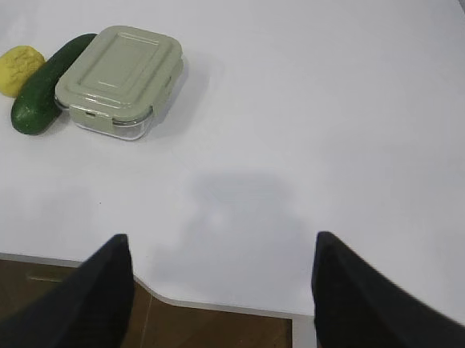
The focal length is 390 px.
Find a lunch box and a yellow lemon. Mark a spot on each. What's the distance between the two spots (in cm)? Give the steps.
Lunch box: pixel (120, 78), depth ≈ 39.7 cm
Yellow lemon: pixel (17, 67), depth ≈ 43.2 cm
Offset in the image plane ≈ 12.3 cm
Depth offset = 43.2 − 39.7 = 3.5 cm
Distance = √(offset in the image plane² + depth offset²) = √(12.3² + 3.5²) = 12.8 cm
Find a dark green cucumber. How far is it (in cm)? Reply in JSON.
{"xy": [47, 84], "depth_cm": 41.5}
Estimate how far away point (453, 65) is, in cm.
53.2
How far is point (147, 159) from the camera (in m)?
0.413
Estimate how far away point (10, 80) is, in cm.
42.8
